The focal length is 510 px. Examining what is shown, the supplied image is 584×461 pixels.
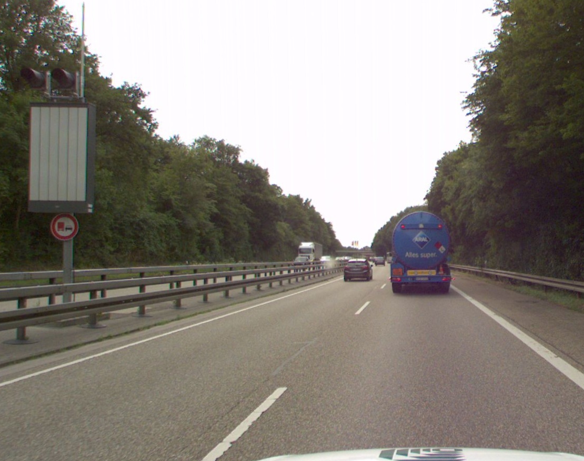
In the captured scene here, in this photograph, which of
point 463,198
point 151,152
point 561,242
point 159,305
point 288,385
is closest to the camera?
point 288,385

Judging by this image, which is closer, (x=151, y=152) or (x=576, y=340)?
(x=576, y=340)

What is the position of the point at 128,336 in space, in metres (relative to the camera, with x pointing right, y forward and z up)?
(-3.19, 11.65, -2.21)

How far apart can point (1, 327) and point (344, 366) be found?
5772 millimetres

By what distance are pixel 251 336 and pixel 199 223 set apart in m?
49.0

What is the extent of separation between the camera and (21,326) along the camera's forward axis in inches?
388

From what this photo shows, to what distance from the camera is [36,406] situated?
6.14m

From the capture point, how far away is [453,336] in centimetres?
927

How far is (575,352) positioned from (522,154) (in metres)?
12.6

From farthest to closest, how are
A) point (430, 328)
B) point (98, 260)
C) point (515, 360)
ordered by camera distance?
point (98, 260)
point (430, 328)
point (515, 360)

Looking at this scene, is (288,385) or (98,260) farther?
(98,260)

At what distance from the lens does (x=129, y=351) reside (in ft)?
31.1

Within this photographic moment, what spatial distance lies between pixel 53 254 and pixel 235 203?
1454 inches

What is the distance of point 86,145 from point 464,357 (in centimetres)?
943

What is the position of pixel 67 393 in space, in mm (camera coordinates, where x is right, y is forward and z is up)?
(-2475, 6644, -1886)

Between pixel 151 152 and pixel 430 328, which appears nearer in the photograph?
pixel 430 328

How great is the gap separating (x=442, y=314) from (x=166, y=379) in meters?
7.88

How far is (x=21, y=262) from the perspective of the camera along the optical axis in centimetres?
3672

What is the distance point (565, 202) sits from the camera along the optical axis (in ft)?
69.2

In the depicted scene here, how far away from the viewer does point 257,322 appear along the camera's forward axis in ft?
41.7

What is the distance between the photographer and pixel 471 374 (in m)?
6.18

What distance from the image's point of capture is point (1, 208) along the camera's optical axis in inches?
1458

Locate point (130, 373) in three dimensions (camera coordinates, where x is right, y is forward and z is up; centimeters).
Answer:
(-206, 758, -194)
